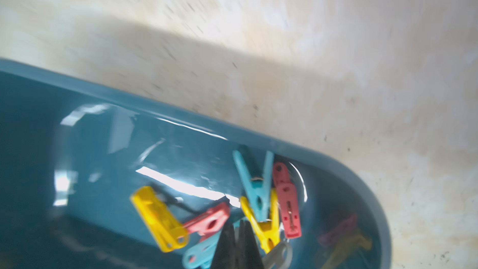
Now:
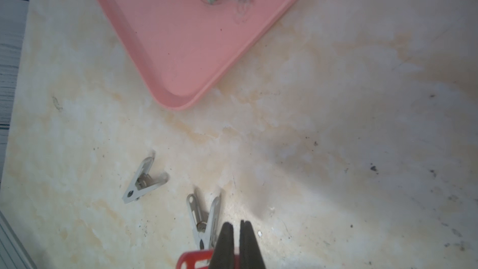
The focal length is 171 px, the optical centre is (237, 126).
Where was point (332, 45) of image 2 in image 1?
out of view
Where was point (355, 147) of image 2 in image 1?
out of view
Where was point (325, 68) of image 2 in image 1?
out of view
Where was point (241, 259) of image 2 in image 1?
on the gripper
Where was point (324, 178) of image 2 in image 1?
out of view
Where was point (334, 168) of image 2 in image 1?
out of view
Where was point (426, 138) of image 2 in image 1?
out of view
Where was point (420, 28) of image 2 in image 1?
out of view
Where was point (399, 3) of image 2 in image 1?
out of view
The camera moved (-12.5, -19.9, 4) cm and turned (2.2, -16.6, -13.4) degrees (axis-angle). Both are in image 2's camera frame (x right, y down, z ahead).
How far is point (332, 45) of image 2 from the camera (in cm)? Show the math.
In image 1: out of view, so can't triangulate
Depth ≈ 12.0 cm
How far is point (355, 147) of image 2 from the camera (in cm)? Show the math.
In image 1: out of view, so can't triangulate
Depth ≈ 11.7 cm
